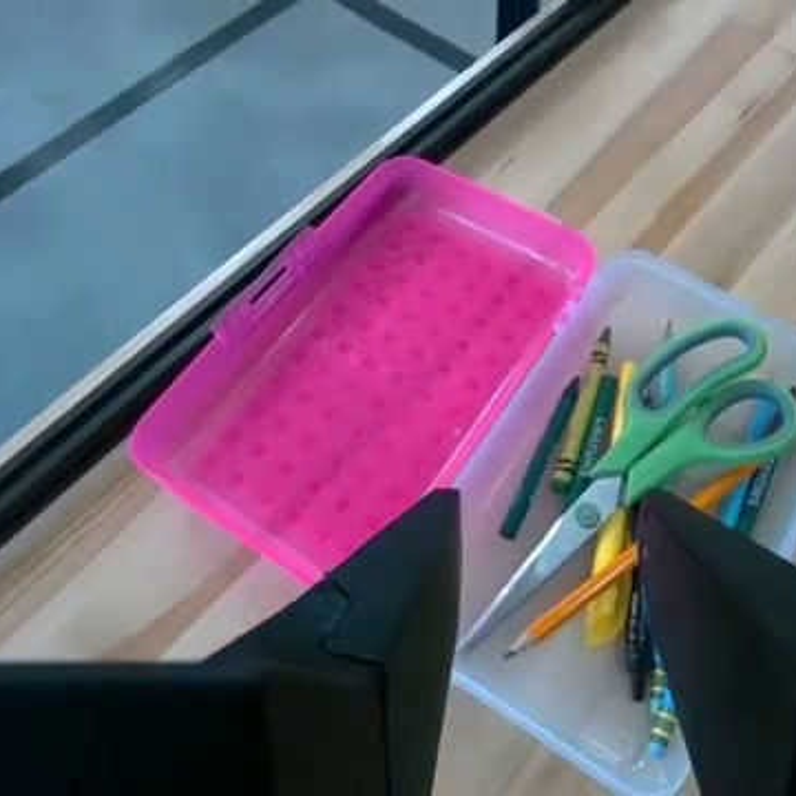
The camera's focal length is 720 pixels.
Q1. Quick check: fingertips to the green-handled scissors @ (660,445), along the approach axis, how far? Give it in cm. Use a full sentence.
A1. In the gripper's forward direction, the gap from the tips to the green-handled scissors @ (660,445) measures 19.8 centimetres.

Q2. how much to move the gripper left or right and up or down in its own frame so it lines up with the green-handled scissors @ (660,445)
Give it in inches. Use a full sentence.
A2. In the tool frame, pointing the fingers straight at the green-handled scissors @ (660,445) calls for a shift of 2.5 inches to the right and 2.8 inches down.

